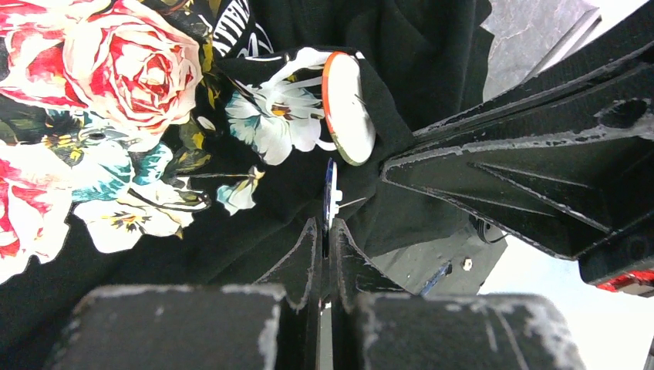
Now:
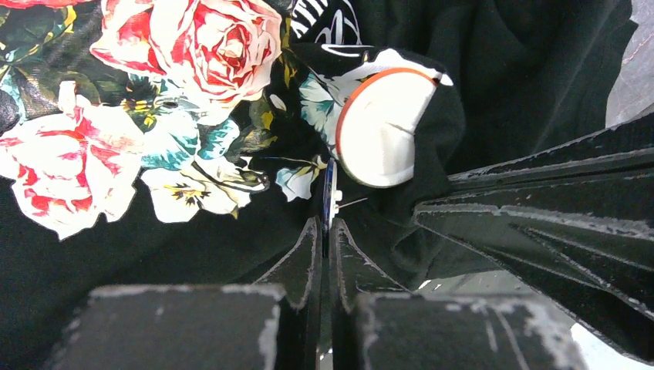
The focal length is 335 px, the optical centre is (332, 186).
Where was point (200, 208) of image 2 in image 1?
[143, 233]
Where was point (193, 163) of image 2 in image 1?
[130, 190]
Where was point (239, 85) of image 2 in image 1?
[165, 110]
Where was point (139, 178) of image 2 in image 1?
[71, 213]
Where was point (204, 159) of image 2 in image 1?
[140, 185]
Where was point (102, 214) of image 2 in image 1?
[34, 257]
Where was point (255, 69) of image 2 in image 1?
[180, 94]
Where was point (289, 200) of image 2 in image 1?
[232, 213]
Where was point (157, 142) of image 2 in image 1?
[87, 174]
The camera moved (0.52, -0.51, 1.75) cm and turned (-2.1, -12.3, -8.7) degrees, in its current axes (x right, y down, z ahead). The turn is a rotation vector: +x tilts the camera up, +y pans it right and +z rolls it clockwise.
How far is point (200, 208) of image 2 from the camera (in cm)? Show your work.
In image 1: (143, 233)
Lens distortion: small
Corrected for the turn = (143, 233) rotated by (2.1, 12.3, 8.7) degrees = (225, 196)
Disparity in x = 225 - 200 = 25 px
Pixels from centre = 225 - 332 = -107 px
Depth = (focal length · move right - pixels from centre · move ahead) / disparity = (335 · 0.52 - (-107) · 1.75) / 25 = (174.2 - (-187.25)) / 25 = 361.45 / 25 = 14.5 cm
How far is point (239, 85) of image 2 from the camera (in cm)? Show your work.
In image 1: (165, 110)
Lens distortion: small
Corrected for the turn = (165, 110) rotated by (2.1, 12.3, 8.7) degrees = (259, 85)
Disparity in x = 259 - 239 = 20 px
Pixels from centre = 259 - 332 = -73 px
Depth = (focal length · move right - pixels from centre · move ahead) / disparity = (335 · 0.52 - (-73) · 1.75) / 20 = (174.2 - (-127.75)) / 20 = 301.95 / 20 = 15.1 cm
